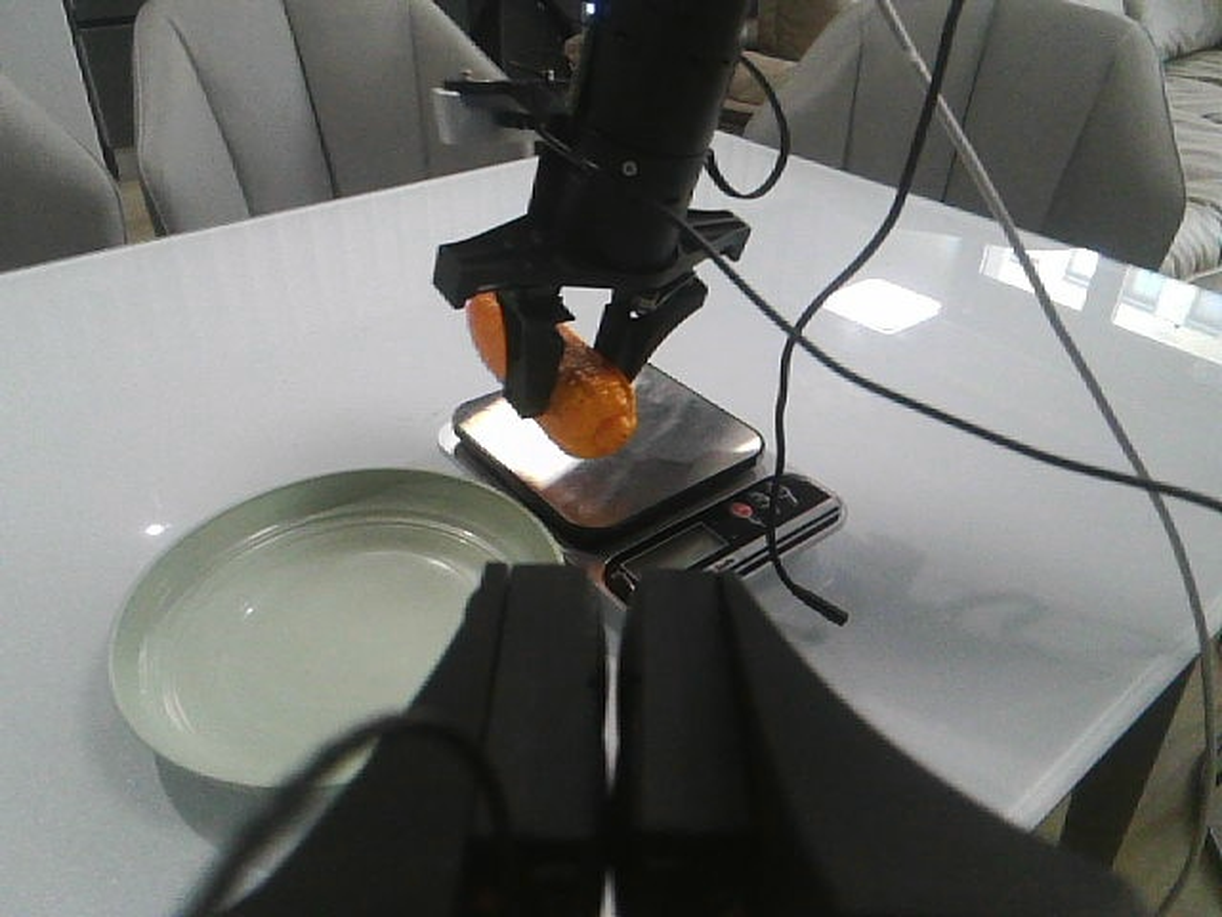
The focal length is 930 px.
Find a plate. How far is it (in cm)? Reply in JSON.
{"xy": [298, 619], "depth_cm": 43.7}
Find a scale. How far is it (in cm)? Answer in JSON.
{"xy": [676, 501], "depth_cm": 48.1}
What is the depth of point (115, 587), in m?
0.462
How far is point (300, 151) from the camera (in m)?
1.158
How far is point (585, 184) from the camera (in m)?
0.368
